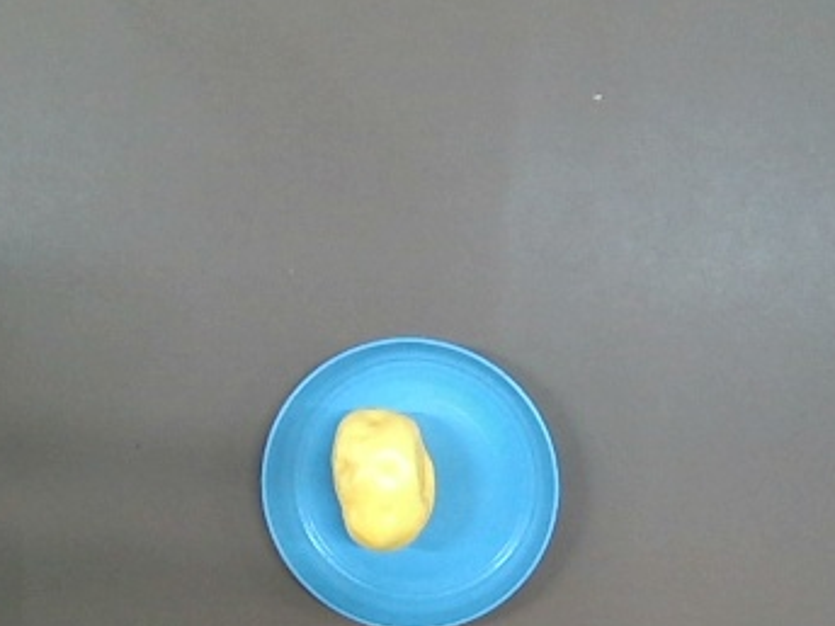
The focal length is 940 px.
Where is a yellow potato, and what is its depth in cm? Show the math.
Location: (384, 474)
Edge pixels: (383, 411), (383, 549)
Apparent size = 549 - 411 = 138 px
Real size ≈ 8.8 cm
Depth = focal length × real size / apparent size = 940 × 8.8 / 138 = 59.9 cm
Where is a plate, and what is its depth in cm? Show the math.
Location: (489, 535)
Edge pixels: (263, 485), (557, 485)
Apparent size = 557 - 263 = 294 px
Real size ≈ 19.9 cm
Depth = focal length × real size / apparent size = 940 × 19.9 / 294 = 63.6 cm
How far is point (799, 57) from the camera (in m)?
0.604
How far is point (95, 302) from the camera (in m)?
0.640
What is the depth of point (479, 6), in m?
0.606
